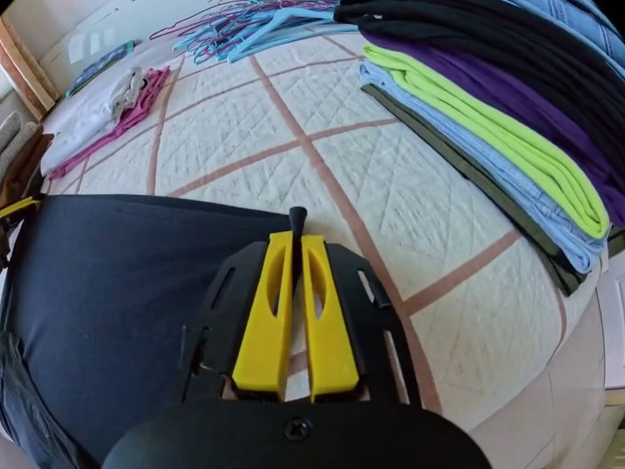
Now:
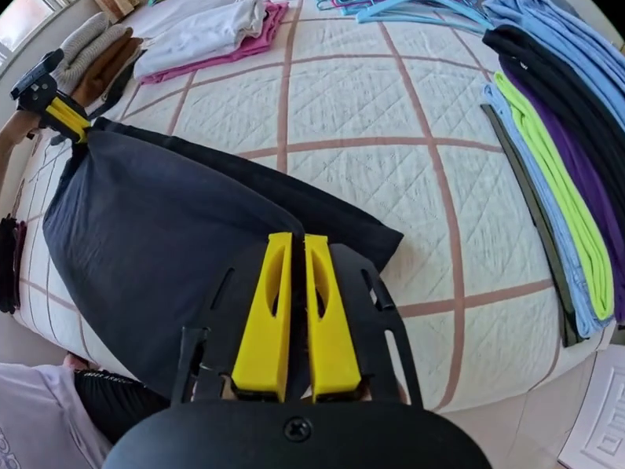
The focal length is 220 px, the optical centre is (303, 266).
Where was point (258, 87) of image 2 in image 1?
[134, 154]
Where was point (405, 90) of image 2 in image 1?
[272, 104]
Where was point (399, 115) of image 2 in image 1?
[266, 129]
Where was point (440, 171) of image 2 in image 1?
[320, 166]
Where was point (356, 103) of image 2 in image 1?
[220, 135]
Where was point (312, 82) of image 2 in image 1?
[180, 132]
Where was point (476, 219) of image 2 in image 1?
[382, 200]
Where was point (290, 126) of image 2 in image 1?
[158, 182]
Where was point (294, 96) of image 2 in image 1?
[163, 151]
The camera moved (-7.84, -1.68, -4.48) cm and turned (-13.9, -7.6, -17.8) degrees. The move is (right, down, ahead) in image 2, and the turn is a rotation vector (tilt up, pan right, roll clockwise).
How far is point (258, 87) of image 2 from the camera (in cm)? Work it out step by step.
Match in image 1: (134, 154)
Lens distortion: too large to triangulate
Estimated depth ~ 25.5 cm
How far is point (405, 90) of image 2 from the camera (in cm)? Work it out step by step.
Match in image 1: (272, 104)
Lens distortion: too large to triangulate
Estimated depth ~ 22.5 cm
